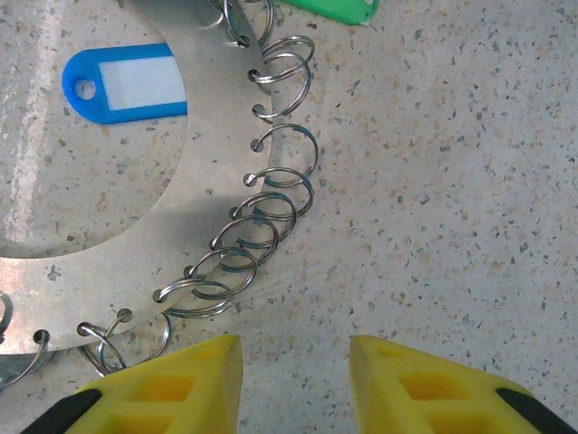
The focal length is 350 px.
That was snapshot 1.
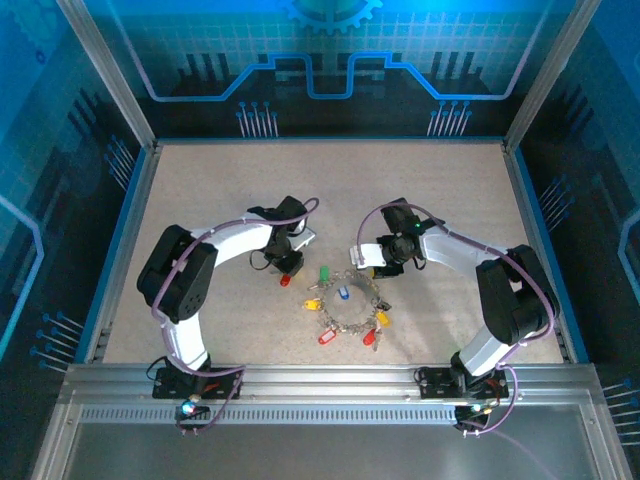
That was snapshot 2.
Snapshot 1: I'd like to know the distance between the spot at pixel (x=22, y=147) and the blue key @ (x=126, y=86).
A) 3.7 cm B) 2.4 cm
A

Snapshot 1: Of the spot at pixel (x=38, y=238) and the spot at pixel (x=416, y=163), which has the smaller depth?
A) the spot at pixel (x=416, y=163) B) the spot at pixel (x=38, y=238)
B

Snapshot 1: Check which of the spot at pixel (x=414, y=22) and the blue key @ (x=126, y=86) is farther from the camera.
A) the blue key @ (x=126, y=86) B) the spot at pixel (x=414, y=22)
B

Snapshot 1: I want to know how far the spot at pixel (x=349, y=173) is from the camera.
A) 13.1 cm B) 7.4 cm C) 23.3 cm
A

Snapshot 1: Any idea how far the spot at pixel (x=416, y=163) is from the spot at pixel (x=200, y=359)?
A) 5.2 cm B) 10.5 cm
B

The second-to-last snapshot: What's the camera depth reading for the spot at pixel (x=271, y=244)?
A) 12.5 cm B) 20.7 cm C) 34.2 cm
A

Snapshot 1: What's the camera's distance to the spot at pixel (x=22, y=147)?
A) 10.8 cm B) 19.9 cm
A

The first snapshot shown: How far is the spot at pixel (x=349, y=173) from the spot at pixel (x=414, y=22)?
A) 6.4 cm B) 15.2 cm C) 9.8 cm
A

